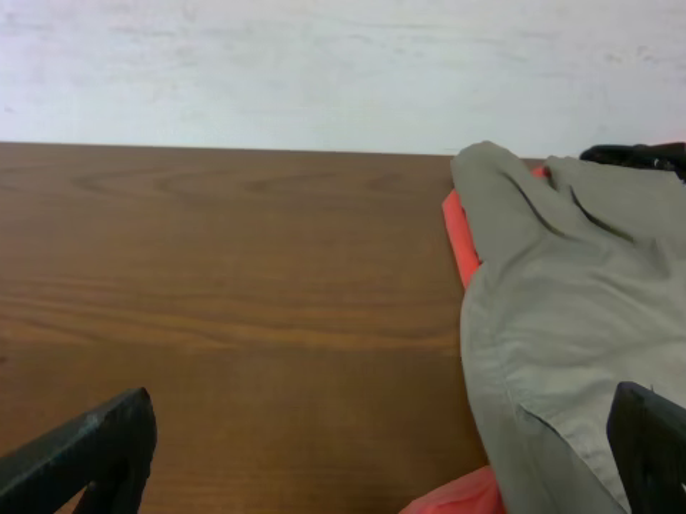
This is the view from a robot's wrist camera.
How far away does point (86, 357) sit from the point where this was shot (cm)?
32.6
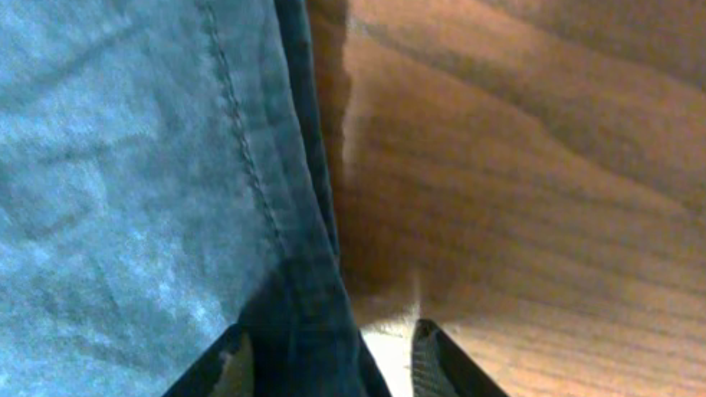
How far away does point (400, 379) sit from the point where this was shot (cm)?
11.0
